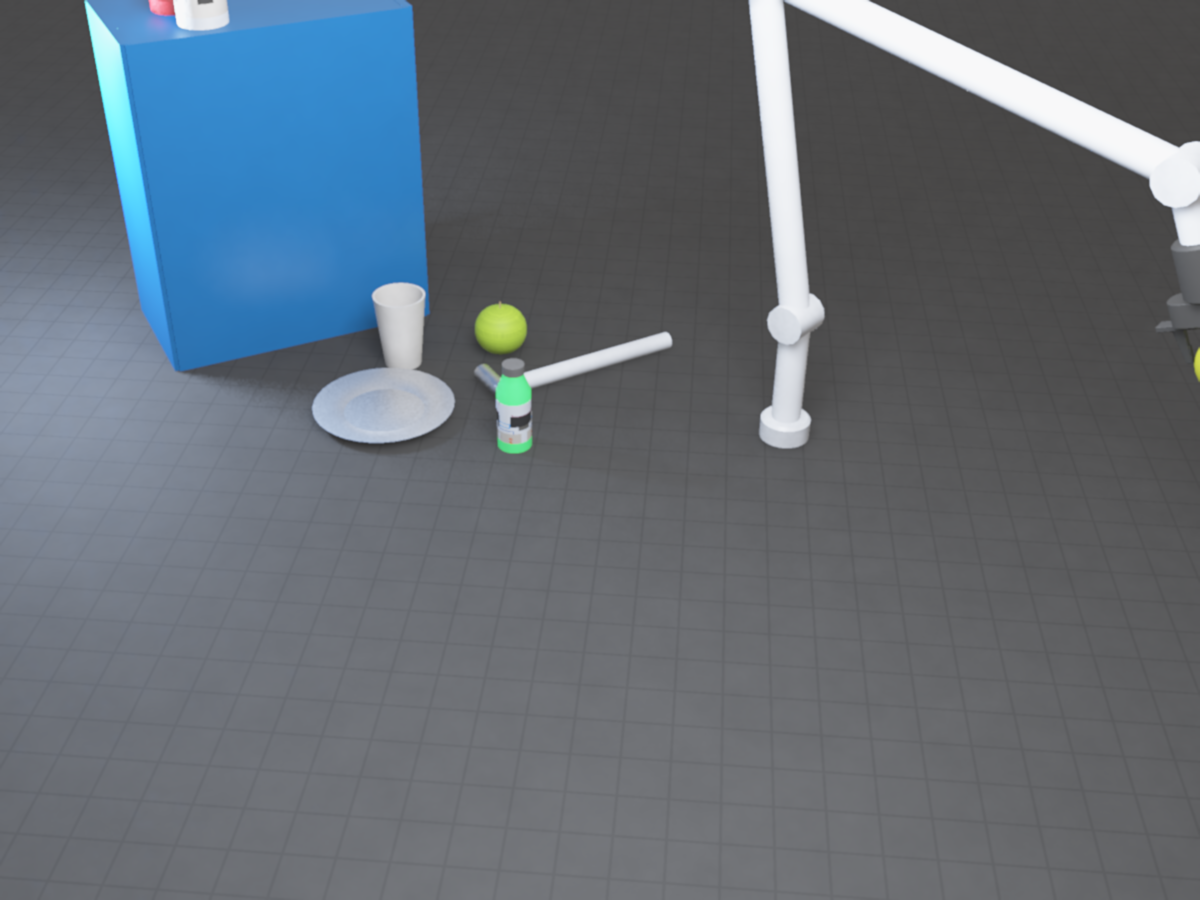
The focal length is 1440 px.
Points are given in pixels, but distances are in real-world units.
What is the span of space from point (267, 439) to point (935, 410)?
37.42 inches

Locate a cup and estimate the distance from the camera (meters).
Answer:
(400, 323), 2.096 meters

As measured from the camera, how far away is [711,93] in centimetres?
315.8

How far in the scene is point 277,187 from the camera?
2.065m

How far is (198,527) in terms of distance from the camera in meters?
1.822

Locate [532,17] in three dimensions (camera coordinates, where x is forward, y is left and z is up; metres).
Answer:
(3.588, 0.168, 1.078)

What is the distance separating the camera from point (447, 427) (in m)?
2.024

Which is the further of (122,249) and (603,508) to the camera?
(122,249)

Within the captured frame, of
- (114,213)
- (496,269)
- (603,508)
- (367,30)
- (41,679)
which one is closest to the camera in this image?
(41,679)

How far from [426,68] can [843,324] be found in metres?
1.412

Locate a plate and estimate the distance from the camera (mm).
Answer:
(383,405), 2062 mm

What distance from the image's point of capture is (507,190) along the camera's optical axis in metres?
2.707

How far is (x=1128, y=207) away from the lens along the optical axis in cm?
268.7

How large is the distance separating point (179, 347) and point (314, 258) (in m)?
0.237

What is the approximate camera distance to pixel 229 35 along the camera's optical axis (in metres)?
1.924

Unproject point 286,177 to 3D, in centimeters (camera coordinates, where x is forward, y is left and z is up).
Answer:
(206.4, 44.9, 39.1)

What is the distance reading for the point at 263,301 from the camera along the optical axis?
214.6cm

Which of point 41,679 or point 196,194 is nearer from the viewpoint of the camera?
point 41,679

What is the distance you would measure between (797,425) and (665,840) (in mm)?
732
